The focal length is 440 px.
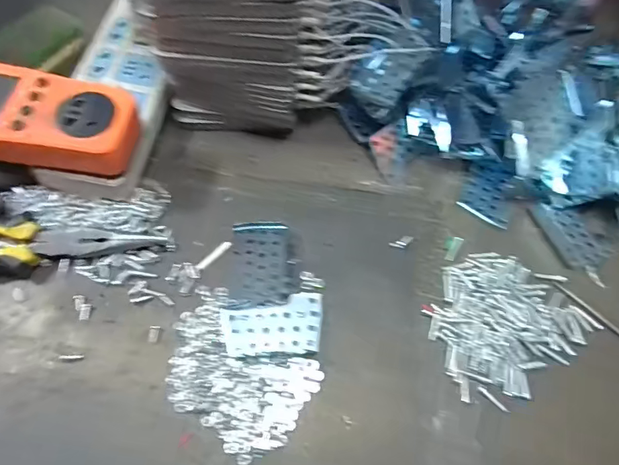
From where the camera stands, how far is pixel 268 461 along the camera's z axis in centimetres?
29.1

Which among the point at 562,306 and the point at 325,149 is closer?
the point at 562,306

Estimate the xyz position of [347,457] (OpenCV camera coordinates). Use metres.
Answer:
(0.025, 0.149, 0.295)

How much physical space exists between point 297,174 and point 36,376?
0.250 metres

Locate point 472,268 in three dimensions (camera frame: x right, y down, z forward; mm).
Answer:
(130, 29, 355)

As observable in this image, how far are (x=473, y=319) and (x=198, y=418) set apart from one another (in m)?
0.210

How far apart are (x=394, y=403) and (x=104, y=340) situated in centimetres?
21.3

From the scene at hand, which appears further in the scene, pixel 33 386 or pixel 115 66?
pixel 115 66

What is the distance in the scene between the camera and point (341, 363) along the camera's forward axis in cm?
31.9

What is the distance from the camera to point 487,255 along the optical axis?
0.361 m

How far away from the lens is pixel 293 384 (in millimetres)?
310

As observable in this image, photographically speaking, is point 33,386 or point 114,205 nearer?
point 33,386

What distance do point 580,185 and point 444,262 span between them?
12.8 cm

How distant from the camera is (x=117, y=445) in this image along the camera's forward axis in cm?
29.1

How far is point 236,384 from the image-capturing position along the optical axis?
30.4 centimetres

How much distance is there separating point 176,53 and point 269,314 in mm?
209

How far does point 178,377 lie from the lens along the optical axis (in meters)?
0.309

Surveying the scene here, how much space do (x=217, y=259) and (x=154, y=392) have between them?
0.346 feet

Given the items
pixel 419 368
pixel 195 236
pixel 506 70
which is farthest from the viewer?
pixel 506 70

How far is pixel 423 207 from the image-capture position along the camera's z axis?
38.0cm

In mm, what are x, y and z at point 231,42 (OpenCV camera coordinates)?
(-57, -139, 326)

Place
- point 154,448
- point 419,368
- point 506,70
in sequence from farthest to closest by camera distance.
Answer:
point 506,70
point 419,368
point 154,448

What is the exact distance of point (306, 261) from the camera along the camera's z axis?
352mm
